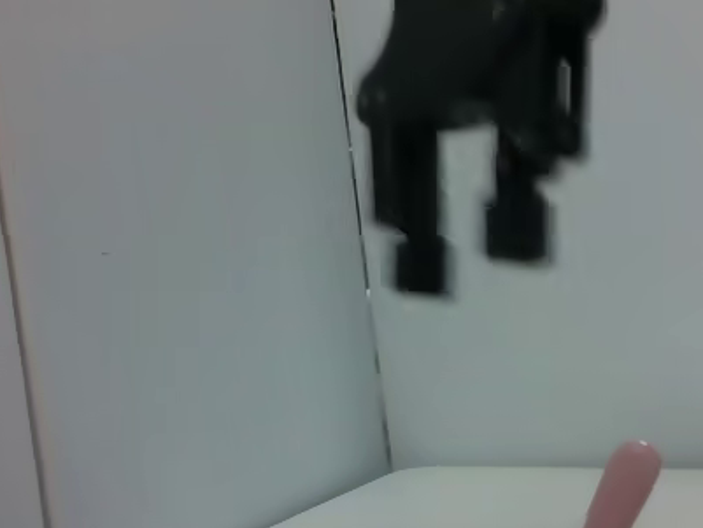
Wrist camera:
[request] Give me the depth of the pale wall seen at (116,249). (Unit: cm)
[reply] 67.9 cm.
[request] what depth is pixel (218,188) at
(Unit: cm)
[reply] 77.0 cm.
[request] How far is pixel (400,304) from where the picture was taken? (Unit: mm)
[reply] 913 mm.
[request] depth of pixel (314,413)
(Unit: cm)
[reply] 84.0 cm.
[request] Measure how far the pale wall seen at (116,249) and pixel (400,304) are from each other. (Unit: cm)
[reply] 30.6 cm.
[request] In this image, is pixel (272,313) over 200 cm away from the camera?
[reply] Nope.
